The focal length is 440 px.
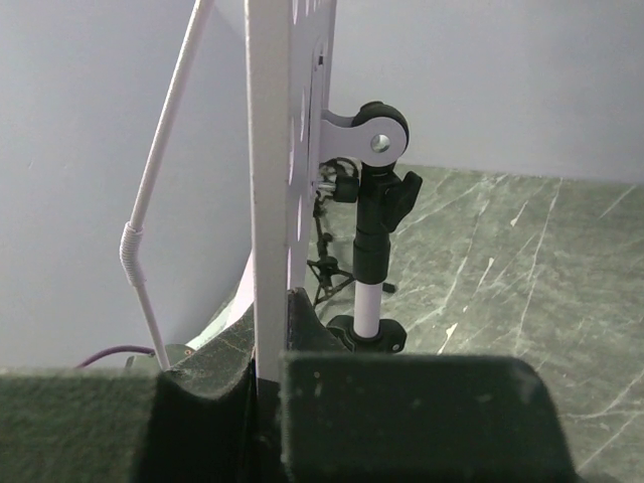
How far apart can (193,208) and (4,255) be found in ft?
1.120

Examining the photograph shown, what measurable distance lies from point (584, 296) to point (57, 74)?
0.846 metres

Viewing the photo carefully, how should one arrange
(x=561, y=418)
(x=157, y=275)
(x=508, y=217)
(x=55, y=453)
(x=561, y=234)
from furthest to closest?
(x=157, y=275) > (x=508, y=217) > (x=561, y=234) > (x=561, y=418) > (x=55, y=453)

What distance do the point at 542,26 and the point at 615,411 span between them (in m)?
0.425

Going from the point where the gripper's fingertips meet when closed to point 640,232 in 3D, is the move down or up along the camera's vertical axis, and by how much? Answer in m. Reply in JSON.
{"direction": "up", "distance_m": 0.029}

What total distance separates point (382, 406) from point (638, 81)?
1.981ft

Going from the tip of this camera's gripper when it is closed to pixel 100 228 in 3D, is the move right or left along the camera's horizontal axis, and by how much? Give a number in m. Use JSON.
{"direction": "left", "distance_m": 0.397}

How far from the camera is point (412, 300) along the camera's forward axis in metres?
0.687

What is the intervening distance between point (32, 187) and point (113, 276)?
21.1cm

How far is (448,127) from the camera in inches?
29.15

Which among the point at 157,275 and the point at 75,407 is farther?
the point at 157,275

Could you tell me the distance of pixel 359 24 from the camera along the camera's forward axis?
2.195 ft

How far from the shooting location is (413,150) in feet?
2.796

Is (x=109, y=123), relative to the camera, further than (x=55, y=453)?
Yes

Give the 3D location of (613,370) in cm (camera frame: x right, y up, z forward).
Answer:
(31.6, -14.1, 48.7)

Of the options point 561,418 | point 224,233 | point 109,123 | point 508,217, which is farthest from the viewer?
point 224,233

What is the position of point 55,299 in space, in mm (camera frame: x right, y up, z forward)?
(-479, -104, 758)

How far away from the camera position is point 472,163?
2.546 ft

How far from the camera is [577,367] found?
507 millimetres

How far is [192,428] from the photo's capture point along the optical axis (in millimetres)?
42

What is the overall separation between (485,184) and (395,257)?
0.192 meters

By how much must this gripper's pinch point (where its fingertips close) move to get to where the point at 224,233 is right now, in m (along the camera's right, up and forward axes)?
(-0.202, 0.035, 0.806)

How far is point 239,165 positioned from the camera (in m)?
0.947

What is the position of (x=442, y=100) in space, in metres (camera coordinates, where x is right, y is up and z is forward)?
(0.189, 0.223, 0.696)

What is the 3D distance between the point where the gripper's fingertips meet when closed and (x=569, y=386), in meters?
0.478

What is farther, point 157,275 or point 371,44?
point 157,275

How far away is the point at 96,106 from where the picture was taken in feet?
2.430
